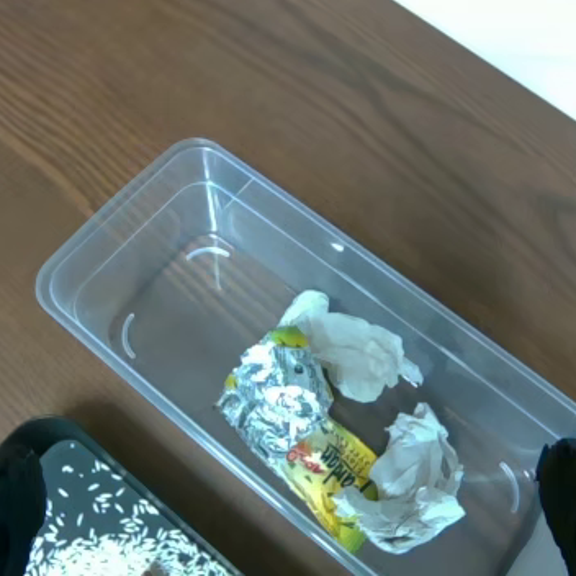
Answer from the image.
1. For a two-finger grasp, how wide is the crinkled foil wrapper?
2.6 inches.
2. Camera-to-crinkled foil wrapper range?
12.4 inches.
